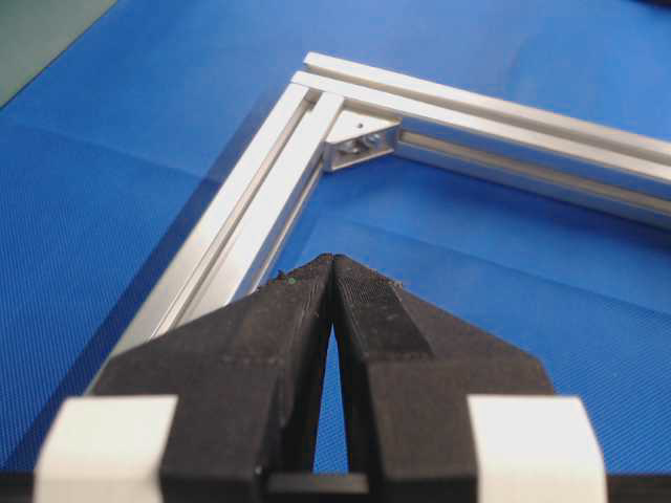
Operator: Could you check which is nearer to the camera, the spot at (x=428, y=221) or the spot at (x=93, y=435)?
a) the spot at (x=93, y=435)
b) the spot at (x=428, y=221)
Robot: a) the spot at (x=93, y=435)
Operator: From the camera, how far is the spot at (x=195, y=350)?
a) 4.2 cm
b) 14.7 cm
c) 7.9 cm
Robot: c) 7.9 cm
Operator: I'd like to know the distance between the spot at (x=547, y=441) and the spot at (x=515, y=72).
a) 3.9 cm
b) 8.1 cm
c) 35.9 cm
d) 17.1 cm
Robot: c) 35.9 cm
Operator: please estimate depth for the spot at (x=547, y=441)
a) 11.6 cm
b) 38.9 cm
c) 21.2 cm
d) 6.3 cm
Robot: d) 6.3 cm
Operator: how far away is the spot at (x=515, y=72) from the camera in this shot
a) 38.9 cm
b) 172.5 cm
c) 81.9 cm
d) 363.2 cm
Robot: a) 38.9 cm
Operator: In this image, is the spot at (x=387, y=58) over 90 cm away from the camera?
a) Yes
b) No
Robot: b) No
